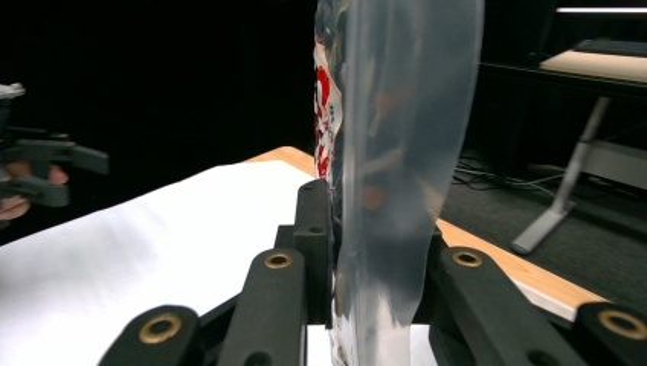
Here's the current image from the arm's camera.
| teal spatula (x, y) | teal spatula not found |
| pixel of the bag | (397, 153) |
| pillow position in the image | pillow not found |
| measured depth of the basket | not found |
